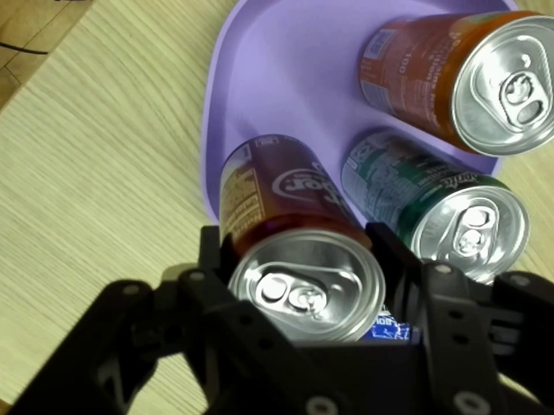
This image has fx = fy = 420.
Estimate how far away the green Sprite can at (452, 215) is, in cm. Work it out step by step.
Real span ≈ 10.5 cm
Edges: (343, 166), (524, 247)
Span in the image = √((524 - 343)² + (247 - 166)²) = 198 px
Depth = focal length × real span / span in the image = 420 × 10.5 / 198 = 22.3 cm
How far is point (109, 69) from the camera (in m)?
0.260
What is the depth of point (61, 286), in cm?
32.3
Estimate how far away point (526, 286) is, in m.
0.113
